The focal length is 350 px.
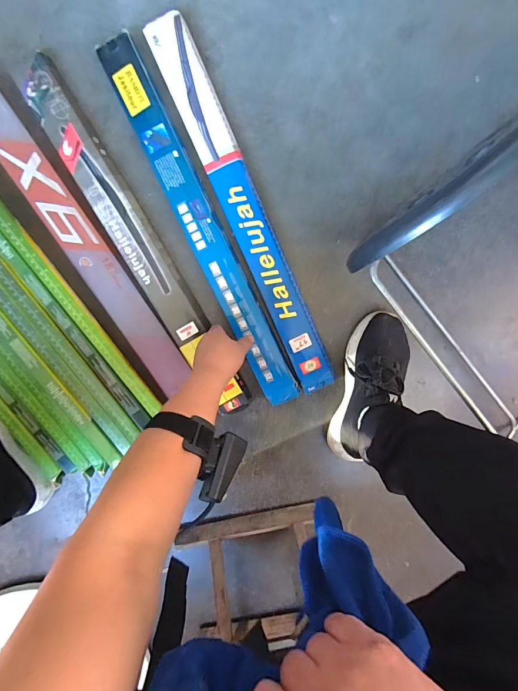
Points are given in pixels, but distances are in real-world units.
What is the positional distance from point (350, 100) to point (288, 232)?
0.707ft

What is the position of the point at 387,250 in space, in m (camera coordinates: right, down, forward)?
(0.130, -0.096, 0.353)

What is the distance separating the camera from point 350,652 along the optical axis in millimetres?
176

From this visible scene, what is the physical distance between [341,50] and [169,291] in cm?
44.6

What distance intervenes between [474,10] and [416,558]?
91.5 centimetres

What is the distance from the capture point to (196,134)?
19.73 inches

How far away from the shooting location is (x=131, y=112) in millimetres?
496

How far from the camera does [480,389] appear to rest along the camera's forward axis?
0.595 meters

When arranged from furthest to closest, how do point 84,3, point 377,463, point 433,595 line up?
point 84,3, point 377,463, point 433,595

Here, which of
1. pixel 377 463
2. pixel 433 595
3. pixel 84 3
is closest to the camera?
pixel 433 595

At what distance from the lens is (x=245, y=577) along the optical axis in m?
0.654

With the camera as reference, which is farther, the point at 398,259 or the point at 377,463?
the point at 398,259

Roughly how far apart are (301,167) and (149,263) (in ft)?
0.922

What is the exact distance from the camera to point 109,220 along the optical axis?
0.508 m

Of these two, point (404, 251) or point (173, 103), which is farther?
point (404, 251)

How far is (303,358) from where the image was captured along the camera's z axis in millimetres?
559

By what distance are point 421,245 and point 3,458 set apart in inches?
28.93

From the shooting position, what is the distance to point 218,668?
0.657 feet

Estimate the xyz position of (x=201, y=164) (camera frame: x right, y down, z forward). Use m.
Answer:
(-0.083, -0.264, 0.509)

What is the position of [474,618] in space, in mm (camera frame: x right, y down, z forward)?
(189, 239, 303)

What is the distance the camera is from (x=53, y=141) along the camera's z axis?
489 mm

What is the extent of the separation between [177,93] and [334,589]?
611mm

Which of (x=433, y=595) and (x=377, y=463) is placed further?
(x=377, y=463)
